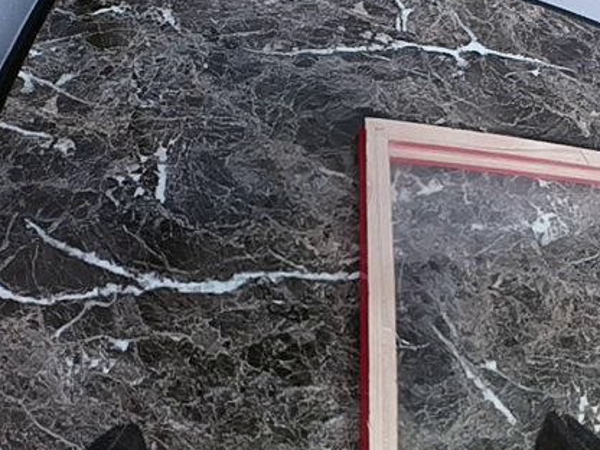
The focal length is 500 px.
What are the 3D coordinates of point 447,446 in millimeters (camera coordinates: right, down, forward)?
(85, 132, 265)

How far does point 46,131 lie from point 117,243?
0.098 metres

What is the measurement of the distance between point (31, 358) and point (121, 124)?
160 mm

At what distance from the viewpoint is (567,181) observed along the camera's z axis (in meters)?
0.344

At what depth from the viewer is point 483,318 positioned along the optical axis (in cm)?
29.7

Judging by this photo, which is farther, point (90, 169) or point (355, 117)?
point (355, 117)

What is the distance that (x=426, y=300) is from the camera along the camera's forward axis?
29.6cm

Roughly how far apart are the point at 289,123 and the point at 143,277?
13.9cm

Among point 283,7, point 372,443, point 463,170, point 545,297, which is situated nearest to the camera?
point 372,443

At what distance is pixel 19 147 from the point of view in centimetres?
29.6

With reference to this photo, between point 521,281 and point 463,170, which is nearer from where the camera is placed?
point 521,281

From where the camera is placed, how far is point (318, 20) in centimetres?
36.6

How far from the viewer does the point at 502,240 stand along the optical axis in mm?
318

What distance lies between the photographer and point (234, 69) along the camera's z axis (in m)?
0.338

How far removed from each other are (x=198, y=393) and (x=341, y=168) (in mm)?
166

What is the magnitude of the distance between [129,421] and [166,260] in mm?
96

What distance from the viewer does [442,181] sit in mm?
328

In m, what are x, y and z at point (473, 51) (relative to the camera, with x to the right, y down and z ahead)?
(0.145, -0.144, 0.378)

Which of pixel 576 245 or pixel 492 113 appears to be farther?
pixel 492 113

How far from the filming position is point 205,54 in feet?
1.118

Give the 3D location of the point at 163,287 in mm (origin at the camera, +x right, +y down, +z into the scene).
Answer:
(-79, 37, 279)

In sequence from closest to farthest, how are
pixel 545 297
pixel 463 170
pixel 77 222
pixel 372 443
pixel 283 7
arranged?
pixel 372 443 < pixel 77 222 < pixel 545 297 < pixel 463 170 < pixel 283 7

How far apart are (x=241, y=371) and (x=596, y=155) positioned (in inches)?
11.93
